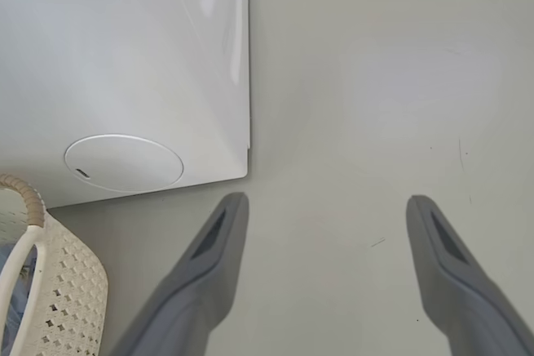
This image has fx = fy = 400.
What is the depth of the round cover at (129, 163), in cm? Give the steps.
Actual size ≈ 10.6 cm
Endpoints: (64, 159), (183, 168)
Apparent size = √((183 - 64)² + (168 - 159)²) = 119 px
Distance from the camera = focal length × actual size / apparent size = 400 × 10.6 / 119 = 35.6 cm
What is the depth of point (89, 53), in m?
0.27
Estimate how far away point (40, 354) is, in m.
0.28
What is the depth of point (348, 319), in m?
0.35
